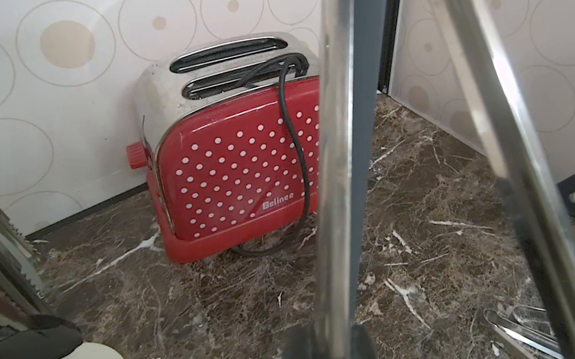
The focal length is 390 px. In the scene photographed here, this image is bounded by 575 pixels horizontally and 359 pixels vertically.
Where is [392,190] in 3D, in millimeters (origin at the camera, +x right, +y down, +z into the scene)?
(161, 13, 574)

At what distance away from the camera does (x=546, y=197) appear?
0.286 feet

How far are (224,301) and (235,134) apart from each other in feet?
0.606

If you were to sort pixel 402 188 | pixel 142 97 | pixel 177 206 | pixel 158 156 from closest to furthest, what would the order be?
1. pixel 158 156
2. pixel 177 206
3. pixel 142 97
4. pixel 402 188

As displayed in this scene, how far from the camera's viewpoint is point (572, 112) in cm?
52.9

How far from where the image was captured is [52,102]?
1.701 feet

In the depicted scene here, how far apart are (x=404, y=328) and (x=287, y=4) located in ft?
1.586

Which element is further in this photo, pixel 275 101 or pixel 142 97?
pixel 142 97

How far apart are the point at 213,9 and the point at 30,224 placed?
0.380 metres

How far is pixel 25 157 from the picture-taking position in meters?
0.539

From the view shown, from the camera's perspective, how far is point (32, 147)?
1.758 feet

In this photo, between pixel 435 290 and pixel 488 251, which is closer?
pixel 435 290

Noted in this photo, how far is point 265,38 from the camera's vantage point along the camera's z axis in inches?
20.03

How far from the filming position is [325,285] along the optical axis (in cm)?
9.1

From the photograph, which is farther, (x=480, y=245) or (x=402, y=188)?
(x=402, y=188)

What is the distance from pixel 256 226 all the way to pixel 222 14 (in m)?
0.301

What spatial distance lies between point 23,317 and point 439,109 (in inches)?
28.62

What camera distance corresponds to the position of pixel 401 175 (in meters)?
0.593

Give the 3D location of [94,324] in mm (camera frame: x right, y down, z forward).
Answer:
(-207, 144, 466)

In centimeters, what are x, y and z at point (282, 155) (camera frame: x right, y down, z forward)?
(-0.4, -2.8, 45.9)

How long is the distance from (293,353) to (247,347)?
1.218 feet

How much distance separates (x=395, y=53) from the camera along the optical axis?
78.0cm

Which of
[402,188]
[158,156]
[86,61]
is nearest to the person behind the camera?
[158,156]
